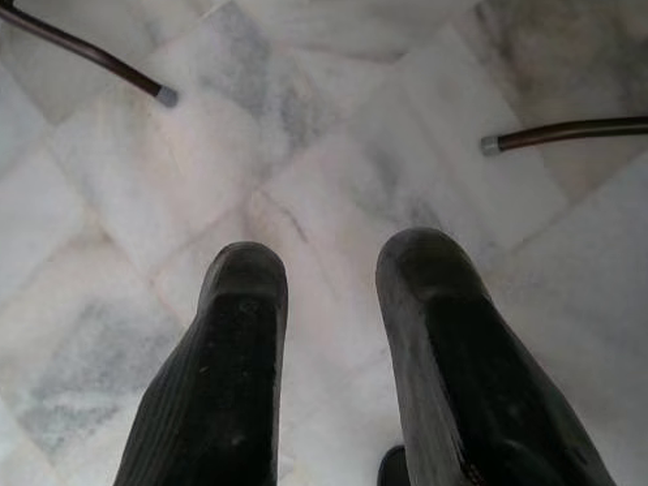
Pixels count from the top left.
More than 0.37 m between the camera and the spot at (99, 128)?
Yep
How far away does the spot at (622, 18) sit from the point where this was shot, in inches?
Depth: 33.0 in.
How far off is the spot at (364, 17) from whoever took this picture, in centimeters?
80.0 cm, roughly.
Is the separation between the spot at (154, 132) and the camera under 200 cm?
Yep
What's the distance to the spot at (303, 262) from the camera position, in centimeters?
70.5 cm.
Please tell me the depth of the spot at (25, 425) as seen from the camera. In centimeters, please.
Close to 67.9 cm.
